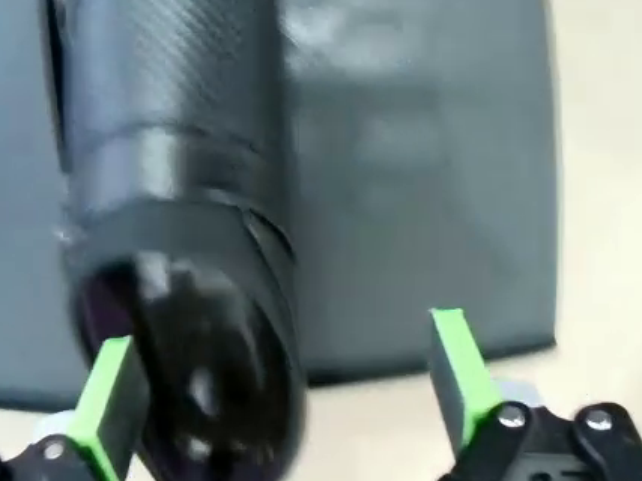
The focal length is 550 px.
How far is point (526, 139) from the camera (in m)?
0.221
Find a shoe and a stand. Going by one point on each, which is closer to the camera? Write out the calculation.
Shoe: pixel (176, 87), depth ≈ 15.5 cm
Stand: pixel (424, 102), depth ≈ 22.0 cm
Compare the depths: 15.5 < 22.0
Closer to the camera: shoe
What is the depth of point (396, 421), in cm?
31.2
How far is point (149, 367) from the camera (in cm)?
15.2
